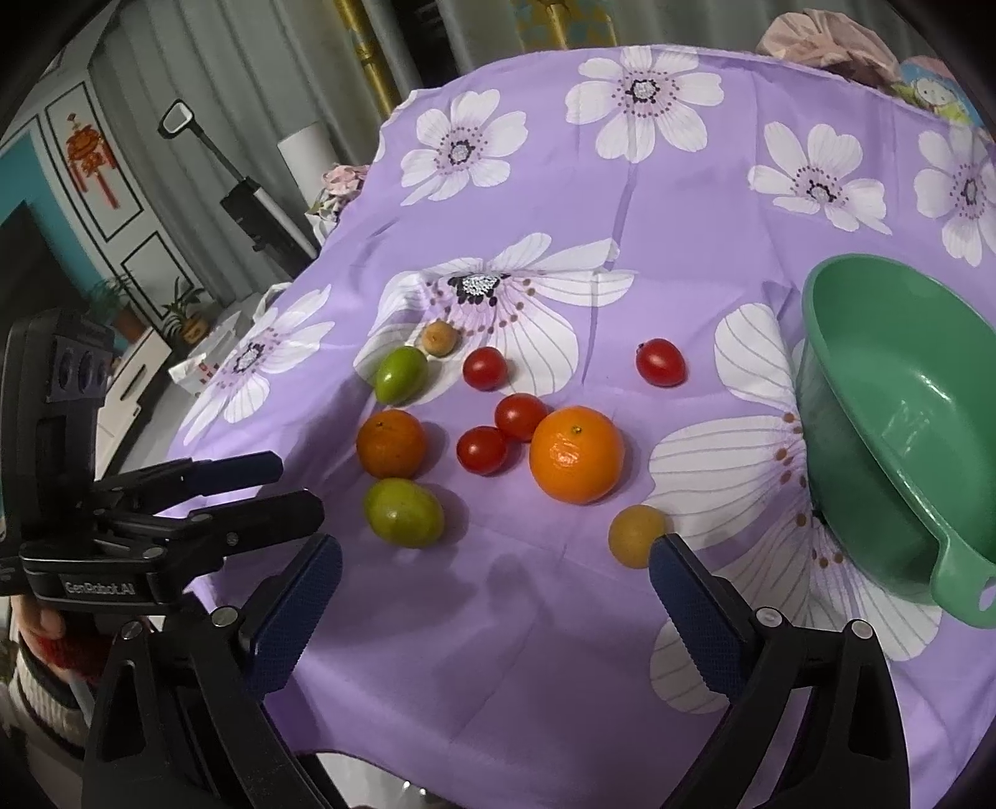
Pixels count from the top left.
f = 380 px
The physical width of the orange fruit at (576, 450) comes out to 4.3 cm.
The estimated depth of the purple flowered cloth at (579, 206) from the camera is 39.6 cm.
